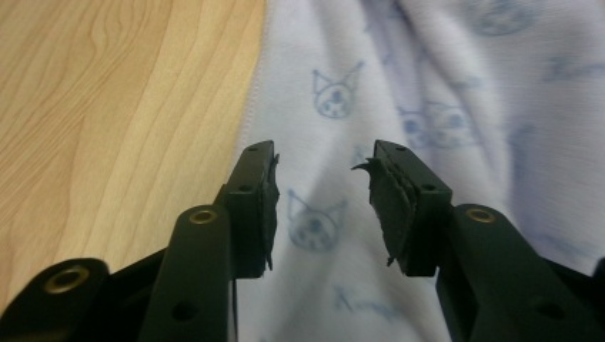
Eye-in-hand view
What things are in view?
A pale cloth with blue cartoon prints lies on a wood-grain surface, with two black gripper fingers in front.
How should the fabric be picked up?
Pinch a raised fold gently between the fingers and lift slowly so it doesn't slip.
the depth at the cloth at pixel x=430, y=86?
It's about 6.1 in away.
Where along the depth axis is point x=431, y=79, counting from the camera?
The camera is 6.1 in from point x=431, y=79.
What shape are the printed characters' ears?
Pointed, roughly triangular
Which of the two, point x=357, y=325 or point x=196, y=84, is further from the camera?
The farther one is point x=196, y=84.
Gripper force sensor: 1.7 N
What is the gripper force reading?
The gripper force reading is 1.7 N.
